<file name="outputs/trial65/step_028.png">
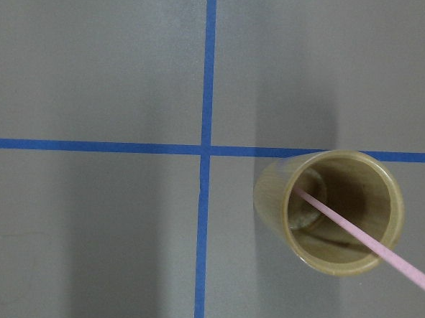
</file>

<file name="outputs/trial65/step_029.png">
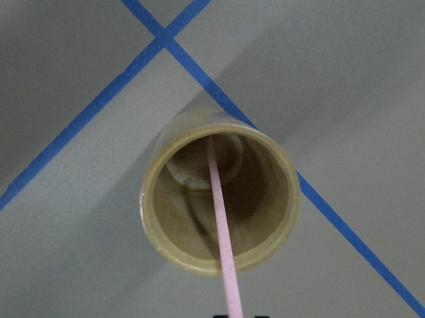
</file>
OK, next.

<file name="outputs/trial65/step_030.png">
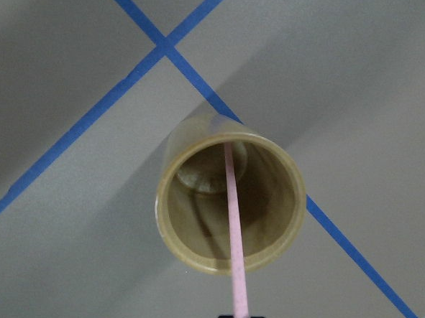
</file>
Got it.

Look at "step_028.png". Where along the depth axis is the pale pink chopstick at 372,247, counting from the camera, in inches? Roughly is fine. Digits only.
8
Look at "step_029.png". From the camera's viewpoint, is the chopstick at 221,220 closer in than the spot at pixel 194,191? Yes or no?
Yes
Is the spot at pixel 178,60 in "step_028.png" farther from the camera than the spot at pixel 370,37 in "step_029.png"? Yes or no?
Yes
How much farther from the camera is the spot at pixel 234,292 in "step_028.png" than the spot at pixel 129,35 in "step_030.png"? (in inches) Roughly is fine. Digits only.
3
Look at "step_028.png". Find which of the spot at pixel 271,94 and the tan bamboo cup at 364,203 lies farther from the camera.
spot at pixel 271,94
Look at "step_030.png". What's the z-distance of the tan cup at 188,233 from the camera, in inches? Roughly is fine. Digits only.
8
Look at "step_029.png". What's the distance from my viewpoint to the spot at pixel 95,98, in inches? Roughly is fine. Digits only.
11
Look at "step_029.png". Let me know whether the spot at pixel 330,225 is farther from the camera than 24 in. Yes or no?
No
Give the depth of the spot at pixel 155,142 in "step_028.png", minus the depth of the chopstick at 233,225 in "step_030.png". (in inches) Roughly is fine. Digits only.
7
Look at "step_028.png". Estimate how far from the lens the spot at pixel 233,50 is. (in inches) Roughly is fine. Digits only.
14
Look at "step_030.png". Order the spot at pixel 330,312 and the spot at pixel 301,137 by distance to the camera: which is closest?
spot at pixel 301,137
